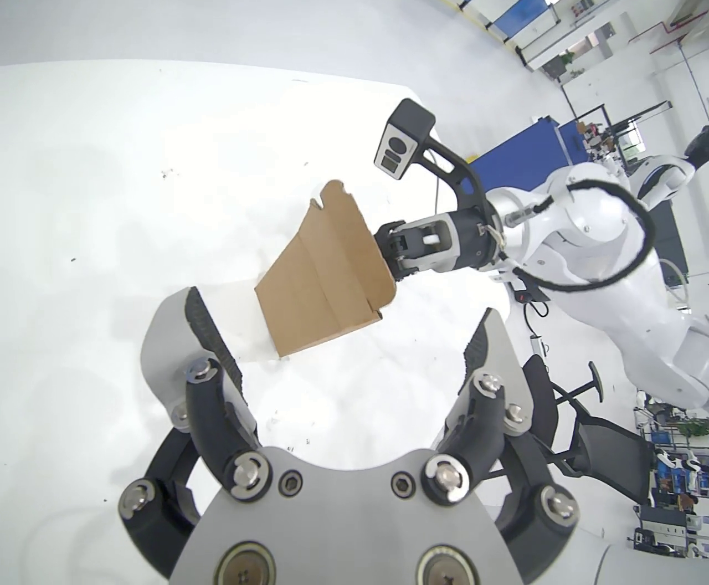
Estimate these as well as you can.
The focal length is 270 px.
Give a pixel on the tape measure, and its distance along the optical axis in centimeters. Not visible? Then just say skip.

skip

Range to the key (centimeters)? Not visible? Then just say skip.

skip

